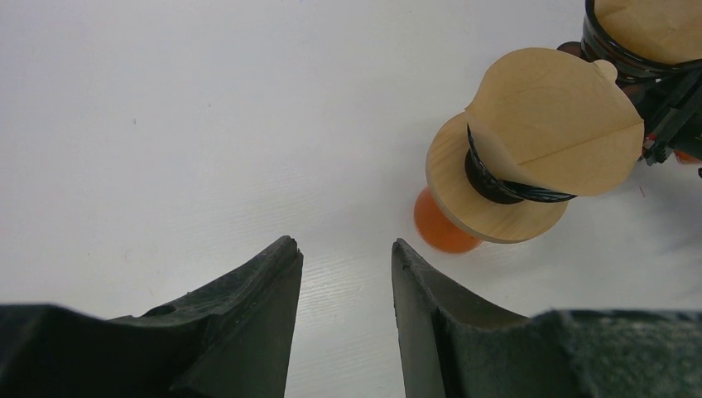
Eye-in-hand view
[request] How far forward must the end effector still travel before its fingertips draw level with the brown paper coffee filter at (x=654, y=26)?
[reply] 17.6 cm
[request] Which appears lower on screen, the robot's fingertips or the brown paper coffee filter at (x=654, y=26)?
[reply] the robot's fingertips
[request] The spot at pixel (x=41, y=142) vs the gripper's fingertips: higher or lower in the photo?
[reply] higher
